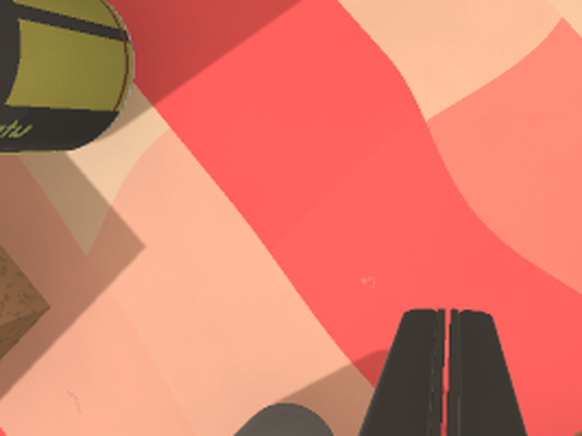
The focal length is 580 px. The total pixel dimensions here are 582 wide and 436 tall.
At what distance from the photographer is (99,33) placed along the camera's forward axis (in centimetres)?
18.0

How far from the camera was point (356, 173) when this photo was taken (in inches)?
6.80

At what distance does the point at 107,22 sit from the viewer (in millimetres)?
185

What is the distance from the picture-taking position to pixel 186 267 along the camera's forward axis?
199mm

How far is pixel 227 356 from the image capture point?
0.197 m

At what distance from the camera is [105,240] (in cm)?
20.9

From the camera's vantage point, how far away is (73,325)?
21.7 cm

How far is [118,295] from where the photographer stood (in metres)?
0.209

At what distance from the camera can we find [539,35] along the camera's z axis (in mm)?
145
